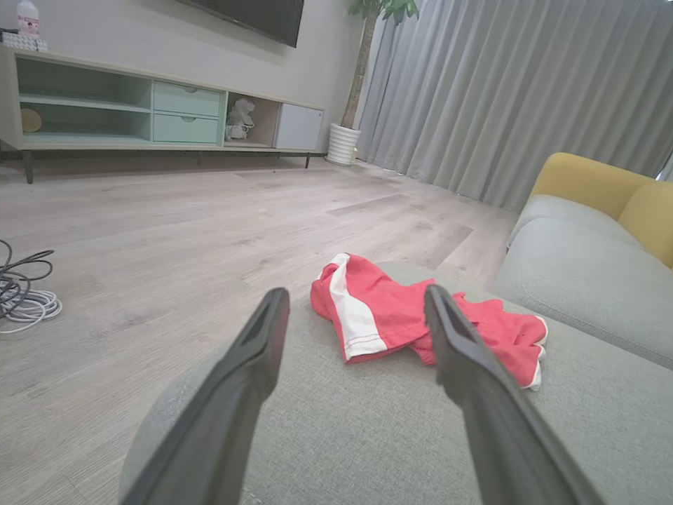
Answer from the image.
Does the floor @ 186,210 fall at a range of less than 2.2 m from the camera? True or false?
true
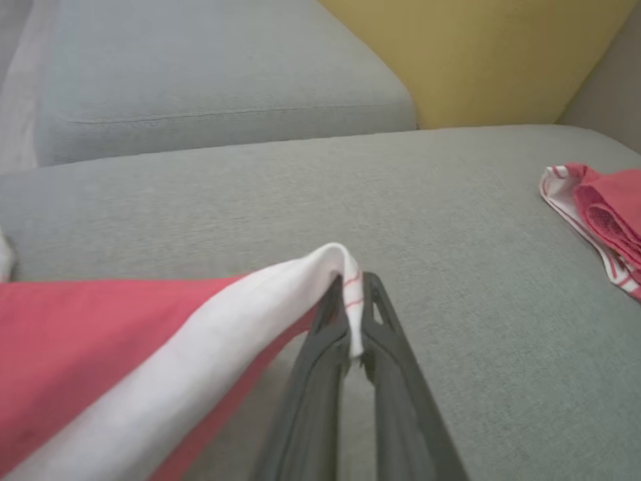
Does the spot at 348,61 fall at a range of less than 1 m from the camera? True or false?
true
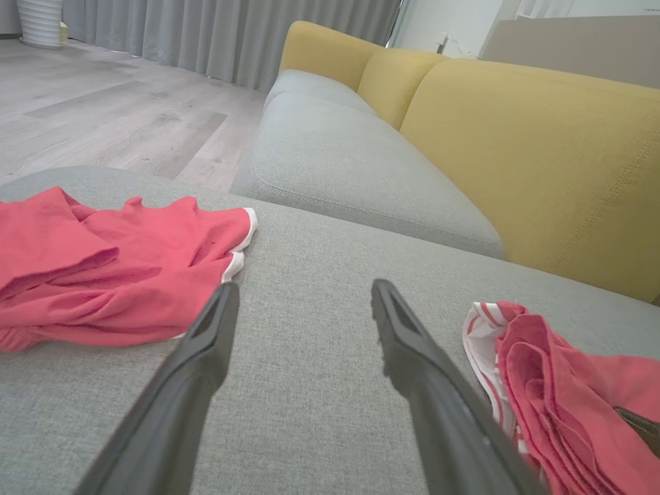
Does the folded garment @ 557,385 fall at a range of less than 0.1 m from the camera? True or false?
false
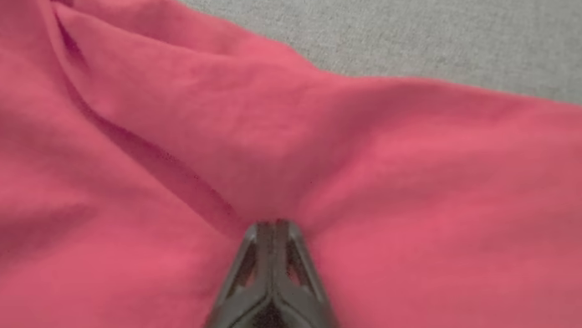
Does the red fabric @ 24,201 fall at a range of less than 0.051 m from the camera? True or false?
false
